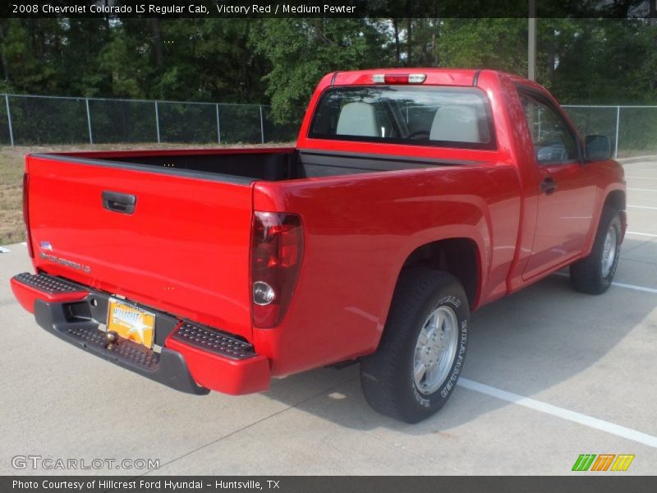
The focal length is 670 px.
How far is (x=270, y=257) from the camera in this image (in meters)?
2.60

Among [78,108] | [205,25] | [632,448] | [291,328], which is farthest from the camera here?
[205,25]

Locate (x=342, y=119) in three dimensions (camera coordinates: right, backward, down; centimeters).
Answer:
(11, -520, -99)

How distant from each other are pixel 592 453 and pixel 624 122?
924 inches

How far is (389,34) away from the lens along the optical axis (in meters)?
34.9

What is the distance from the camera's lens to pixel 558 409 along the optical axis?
374 centimetres

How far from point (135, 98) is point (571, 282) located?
27809mm

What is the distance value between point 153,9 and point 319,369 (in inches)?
1305

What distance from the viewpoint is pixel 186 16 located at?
34.5 m

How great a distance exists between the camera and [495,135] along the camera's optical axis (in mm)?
4297

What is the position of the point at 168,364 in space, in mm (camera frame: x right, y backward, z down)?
(-681, -2840, 503)

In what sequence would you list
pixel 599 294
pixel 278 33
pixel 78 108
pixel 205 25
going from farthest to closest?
pixel 205 25
pixel 278 33
pixel 78 108
pixel 599 294

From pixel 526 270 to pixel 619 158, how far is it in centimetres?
2046

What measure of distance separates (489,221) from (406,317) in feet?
3.06

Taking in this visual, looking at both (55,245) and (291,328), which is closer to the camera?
(291,328)

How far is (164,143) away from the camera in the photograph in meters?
25.5

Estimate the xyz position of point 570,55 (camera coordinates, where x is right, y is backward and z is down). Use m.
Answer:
(12.49, -34.38, -9.86)

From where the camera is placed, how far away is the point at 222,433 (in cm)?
342

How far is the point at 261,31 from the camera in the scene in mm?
30562

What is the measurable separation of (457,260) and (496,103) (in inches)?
44.1

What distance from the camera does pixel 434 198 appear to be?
3.35 m

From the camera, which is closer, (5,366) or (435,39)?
(5,366)

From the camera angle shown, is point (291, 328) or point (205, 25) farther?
point (205, 25)
